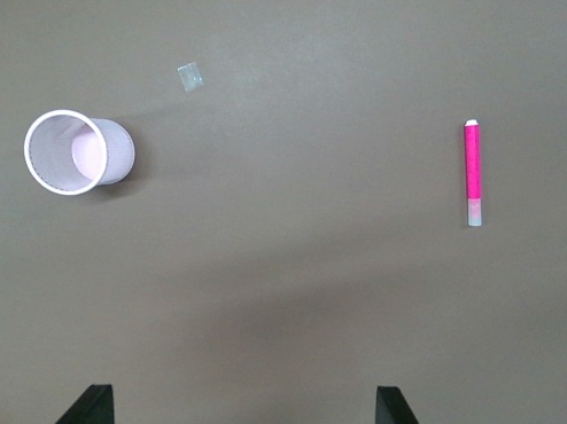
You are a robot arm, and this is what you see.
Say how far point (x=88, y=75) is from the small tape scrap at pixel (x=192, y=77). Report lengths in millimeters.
129 millimeters
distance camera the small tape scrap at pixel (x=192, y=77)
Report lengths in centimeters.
54.8 centimeters
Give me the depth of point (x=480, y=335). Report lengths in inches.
23.4 inches
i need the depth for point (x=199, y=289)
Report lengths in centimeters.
58.8 centimeters
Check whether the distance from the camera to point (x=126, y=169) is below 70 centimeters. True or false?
True
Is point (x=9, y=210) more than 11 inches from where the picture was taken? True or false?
True
